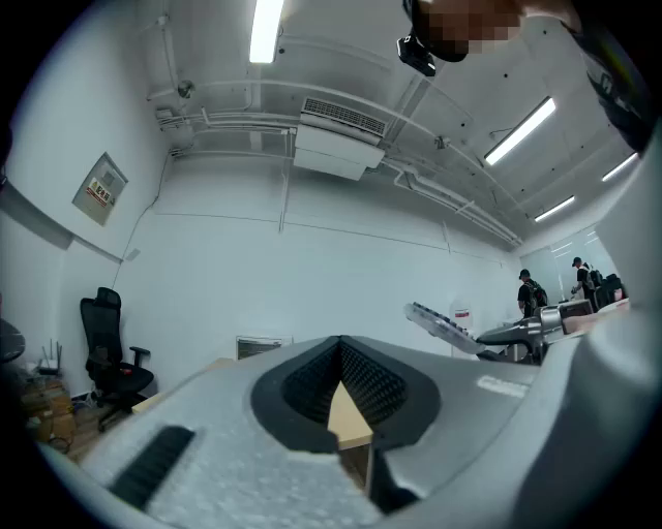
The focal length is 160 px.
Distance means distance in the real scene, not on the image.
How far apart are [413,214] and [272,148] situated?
2294 millimetres

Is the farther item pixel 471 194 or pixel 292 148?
pixel 471 194

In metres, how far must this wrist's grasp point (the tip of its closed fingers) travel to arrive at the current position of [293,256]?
1.495

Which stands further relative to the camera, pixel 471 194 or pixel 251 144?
pixel 471 194

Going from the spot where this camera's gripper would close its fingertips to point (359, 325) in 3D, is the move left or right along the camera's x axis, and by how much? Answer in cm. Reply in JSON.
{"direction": "right", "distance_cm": 24.9}

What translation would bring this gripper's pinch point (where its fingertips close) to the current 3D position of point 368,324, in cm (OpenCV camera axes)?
(35.1, 59.3, 141.9)

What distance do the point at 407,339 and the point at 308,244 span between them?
1.541m

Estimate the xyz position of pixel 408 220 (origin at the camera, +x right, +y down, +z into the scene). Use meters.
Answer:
(1.116, -0.635, 2.185)

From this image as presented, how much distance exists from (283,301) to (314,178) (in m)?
1.623

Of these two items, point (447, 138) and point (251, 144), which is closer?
point (447, 138)

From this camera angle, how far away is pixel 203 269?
49.28 inches

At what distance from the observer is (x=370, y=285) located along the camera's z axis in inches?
65.92

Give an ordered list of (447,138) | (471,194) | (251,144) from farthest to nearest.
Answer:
1. (471,194)
2. (251,144)
3. (447,138)

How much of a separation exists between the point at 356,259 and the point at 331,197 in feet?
2.866

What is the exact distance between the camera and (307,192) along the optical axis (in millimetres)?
1847

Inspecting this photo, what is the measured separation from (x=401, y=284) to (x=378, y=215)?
970 mm

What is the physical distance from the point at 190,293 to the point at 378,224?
7.347ft

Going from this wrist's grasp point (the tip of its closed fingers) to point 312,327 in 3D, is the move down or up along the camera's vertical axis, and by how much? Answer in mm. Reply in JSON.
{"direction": "down", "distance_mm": 547}

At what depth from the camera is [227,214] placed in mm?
1475

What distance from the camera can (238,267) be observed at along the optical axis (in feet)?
4.466

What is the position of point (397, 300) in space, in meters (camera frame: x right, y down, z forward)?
(0.738, 0.437, 1.710)

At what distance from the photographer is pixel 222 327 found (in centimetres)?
116.0

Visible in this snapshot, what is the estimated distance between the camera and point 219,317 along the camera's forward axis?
3.856ft

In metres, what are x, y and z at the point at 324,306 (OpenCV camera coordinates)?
(-0.093, 0.424, 1.472)

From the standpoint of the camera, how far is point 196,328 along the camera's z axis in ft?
3.535

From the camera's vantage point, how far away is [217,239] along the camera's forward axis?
1.376 metres

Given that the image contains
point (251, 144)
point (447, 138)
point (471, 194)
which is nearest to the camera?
point (447, 138)
